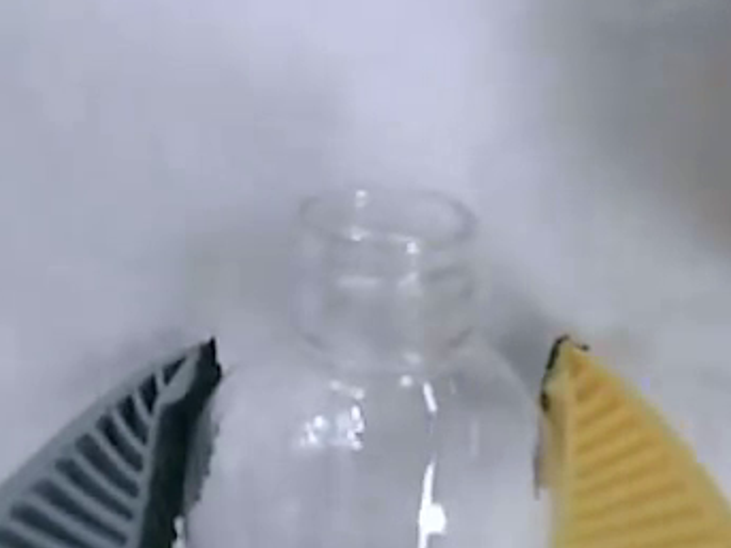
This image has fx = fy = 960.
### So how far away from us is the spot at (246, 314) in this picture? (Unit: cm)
~12.2 cm

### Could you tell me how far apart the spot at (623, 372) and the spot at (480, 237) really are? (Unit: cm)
~2.7 cm

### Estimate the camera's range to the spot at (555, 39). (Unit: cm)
~11.1 cm

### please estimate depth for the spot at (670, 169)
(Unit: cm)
~11.7 cm

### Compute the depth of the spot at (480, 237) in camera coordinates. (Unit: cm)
~11.9 cm

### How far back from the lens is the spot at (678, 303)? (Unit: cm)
~12.4 cm

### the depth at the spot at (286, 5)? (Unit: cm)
~10.8 cm

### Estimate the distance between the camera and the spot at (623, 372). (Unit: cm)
~12.7 cm

